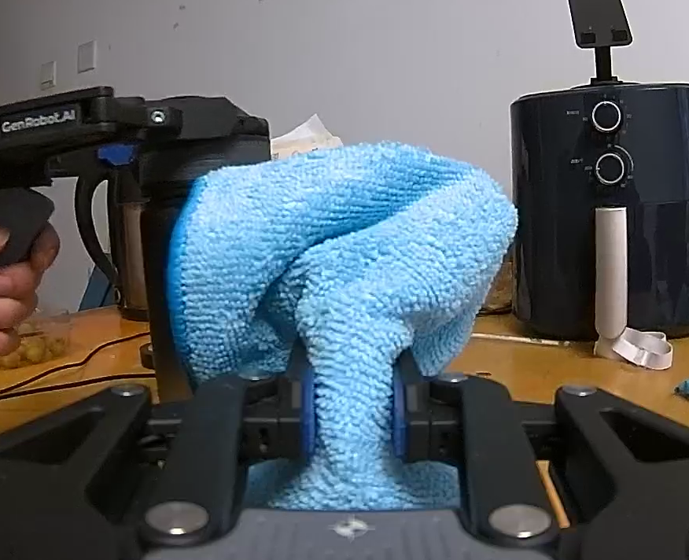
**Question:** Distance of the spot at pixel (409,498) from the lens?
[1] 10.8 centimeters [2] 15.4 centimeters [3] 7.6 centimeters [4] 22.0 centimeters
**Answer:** 1

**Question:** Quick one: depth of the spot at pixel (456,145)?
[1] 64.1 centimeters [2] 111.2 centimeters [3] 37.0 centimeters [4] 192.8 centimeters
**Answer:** 2

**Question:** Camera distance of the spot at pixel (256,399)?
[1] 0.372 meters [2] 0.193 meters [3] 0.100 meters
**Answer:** 3

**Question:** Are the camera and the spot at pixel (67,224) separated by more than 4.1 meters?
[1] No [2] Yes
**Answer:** 1

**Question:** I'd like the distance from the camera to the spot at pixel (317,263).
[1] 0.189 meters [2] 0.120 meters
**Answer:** 2

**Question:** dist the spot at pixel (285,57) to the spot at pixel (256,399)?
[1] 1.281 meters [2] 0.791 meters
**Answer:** 1

